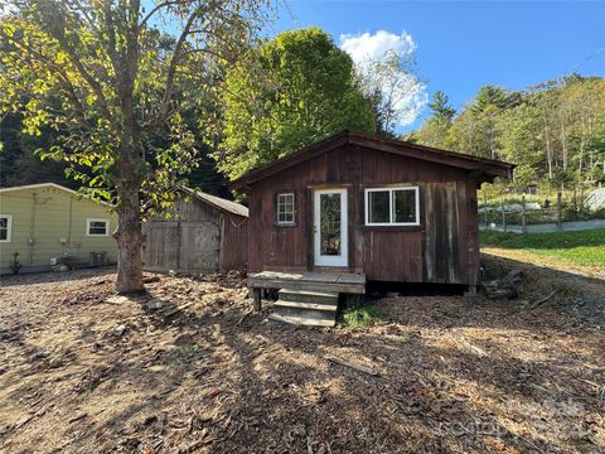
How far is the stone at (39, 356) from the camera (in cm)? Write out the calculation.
Edge pixels: (29, 358), (49, 353)
Real span ~ 31.5 cm
Span in the image = sqrt((49 - 29)**2 + (358 - 353)**2) = 21 px
Focal length ~ 310 px
Distance = focal length * real span / span in the image = 310 * 31.5 / 21 = 465.0 cm
